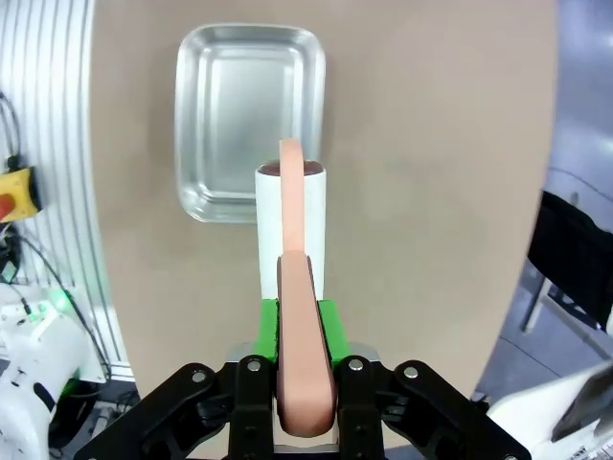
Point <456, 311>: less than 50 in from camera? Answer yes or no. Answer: Yes
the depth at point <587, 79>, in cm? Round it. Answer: 117 cm
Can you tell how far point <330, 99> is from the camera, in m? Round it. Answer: 0.35 m
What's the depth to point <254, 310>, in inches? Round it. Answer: 17 in
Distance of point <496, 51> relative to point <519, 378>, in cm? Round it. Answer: 230 cm
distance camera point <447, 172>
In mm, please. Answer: 397 mm
